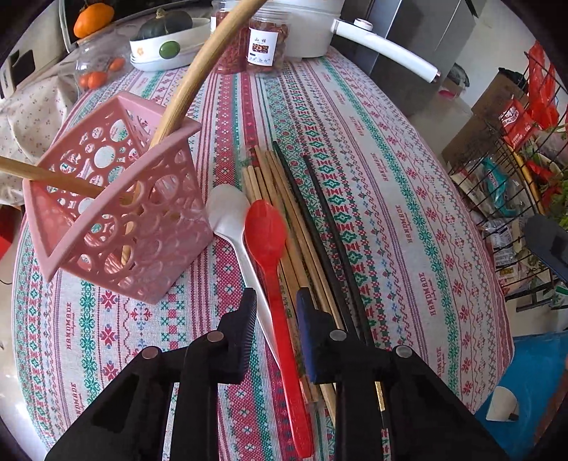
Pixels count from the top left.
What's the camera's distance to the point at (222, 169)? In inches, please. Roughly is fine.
7 inches
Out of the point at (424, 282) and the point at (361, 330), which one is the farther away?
the point at (424, 282)
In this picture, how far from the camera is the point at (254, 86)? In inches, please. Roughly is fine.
10 inches
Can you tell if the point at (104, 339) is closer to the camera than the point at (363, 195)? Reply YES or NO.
YES
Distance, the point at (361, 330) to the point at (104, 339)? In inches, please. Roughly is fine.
8 inches
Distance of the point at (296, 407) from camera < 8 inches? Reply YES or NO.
YES
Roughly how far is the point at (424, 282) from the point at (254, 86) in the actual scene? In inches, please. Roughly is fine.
12 inches
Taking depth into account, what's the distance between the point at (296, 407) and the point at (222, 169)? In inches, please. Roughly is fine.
8 inches
